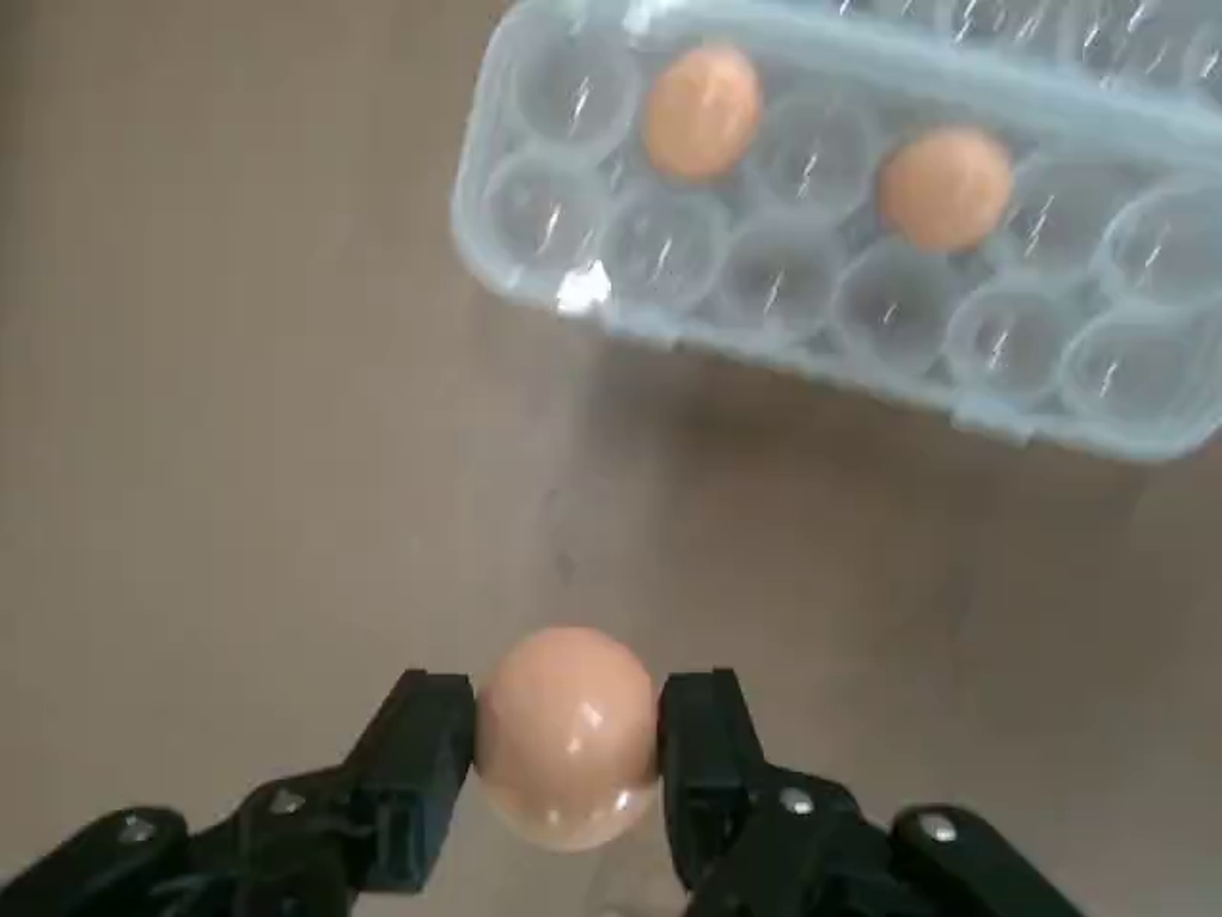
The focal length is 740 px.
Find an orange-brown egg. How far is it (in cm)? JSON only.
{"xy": [707, 100], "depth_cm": 25.6}
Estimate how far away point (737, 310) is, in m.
0.291
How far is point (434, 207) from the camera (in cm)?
31.0
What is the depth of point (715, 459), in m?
0.324
